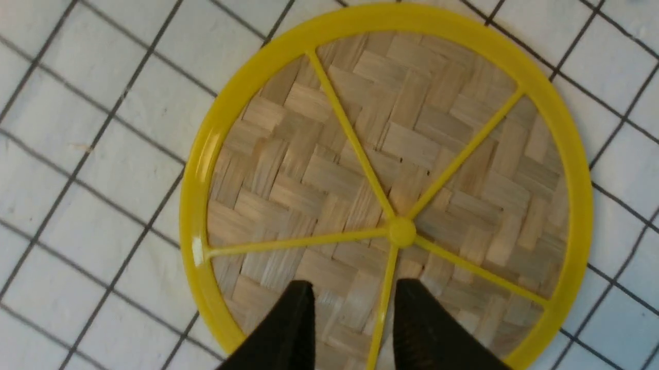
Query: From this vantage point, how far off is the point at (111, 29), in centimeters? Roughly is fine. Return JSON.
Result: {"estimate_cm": 26}
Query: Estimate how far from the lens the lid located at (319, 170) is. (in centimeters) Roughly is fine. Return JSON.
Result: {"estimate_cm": 24}
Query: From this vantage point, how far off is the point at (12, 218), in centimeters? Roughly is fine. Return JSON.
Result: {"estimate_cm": 26}
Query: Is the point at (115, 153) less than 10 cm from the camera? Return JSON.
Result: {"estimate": false}
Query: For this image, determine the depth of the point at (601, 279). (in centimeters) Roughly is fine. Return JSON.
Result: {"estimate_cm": 27}
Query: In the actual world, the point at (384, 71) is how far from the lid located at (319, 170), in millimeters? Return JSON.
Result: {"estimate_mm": 61}
